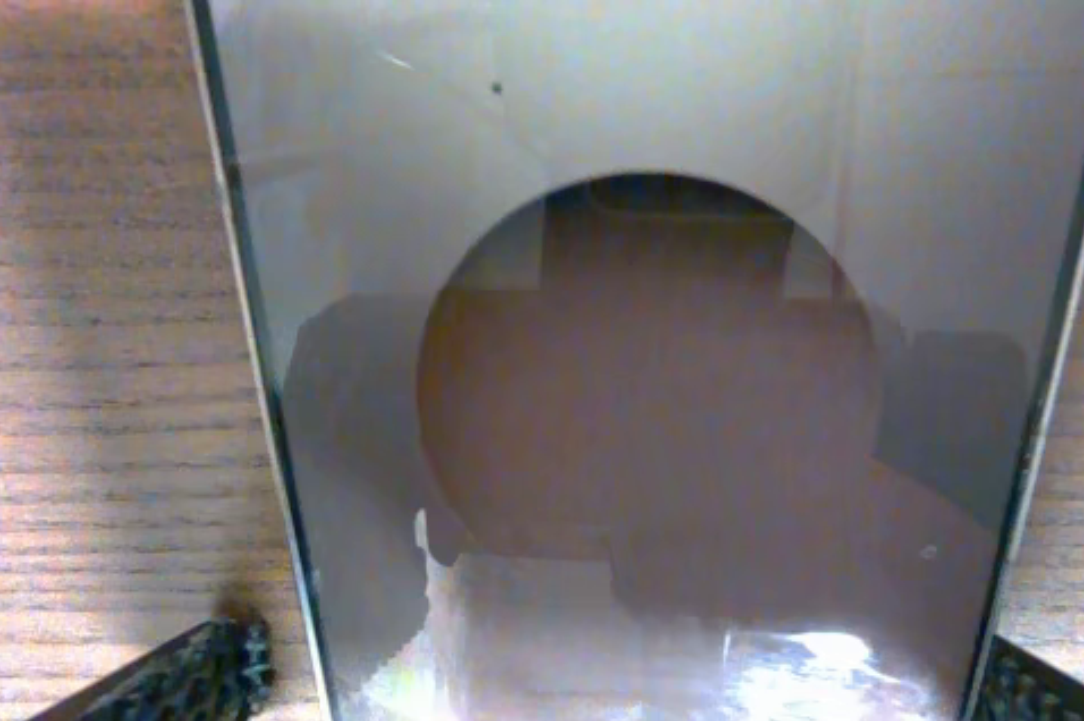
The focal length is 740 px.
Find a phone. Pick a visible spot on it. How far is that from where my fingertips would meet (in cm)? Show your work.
Where the fingertips would meet: at (608, 670), depth ≈ 9.5 cm
Phone: at (663, 241), depth ≈ 7.2 cm
Ahead = object depth - fingertip depth = 7.2 - 9.5 = -2.3 cm
Right of the fingertips ≈ 0.6 cm
Down from the fingertips ≈ -5.0 cm
Straight-line distance = √(ahead² + right² + down²) = √((-2.3)² + 0.6² + (-5.0)²) = 5.5 cm
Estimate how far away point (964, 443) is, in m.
0.08
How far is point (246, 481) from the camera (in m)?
0.09
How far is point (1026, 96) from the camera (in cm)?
6.7
